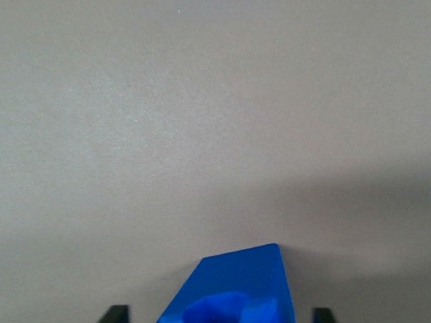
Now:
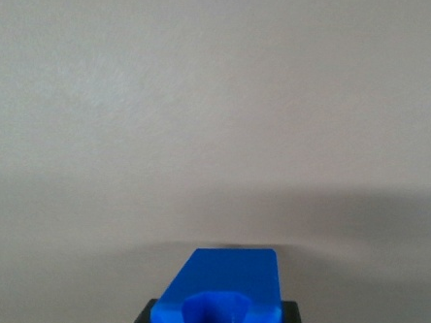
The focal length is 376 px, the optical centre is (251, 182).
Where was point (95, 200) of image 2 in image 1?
[104, 219]
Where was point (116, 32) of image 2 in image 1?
[91, 31]
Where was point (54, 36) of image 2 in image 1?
[27, 51]
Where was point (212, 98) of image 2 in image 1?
[208, 78]
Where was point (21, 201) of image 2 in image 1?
[27, 236]
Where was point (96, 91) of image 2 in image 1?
[82, 100]
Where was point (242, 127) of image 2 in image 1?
[248, 103]
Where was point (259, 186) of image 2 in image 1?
[281, 165]
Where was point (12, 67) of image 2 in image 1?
out of view
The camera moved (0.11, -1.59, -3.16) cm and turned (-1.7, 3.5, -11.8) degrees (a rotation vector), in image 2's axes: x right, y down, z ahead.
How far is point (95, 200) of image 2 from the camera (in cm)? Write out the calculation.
In image 1: (104, 219)
Lens distortion: small
With the camera's turn undone = (104, 219) rotated by (1.7, -3.5, 11.8) degrees = (74, 175)
Disparity in y = 175 - 200 = -25 px
Pixels from centre = 175 - 182 = -7 px
Depth = (focal length * move down - pixels from centre * move ahead) / disparity = (376 * (-1.59) - (-7) * (-3.16)) / (-25) = (-597.84 - 22.12) / (-25) = -619.96 / (-25) = 24.8 cm
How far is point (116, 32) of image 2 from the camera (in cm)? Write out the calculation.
In image 1: (91, 31)
Lens distortion: small
With the camera's turn undone = (91, 31) rotated by (1.7, -3.5, 11.8) degrees = (98, -20)
Disparity in y = -20 - 32 = -52 px
Pixels from centre = -20 - 182 = -202 px
Depth = (focal length * move down - pixels from centre * move ahead) / disparity = (376 * (-1.59) - (-202) * (-3.16)) / (-52) = (-597.84 - 638.32) / (-52) = -1236.16 / (-52) = 23.8 cm
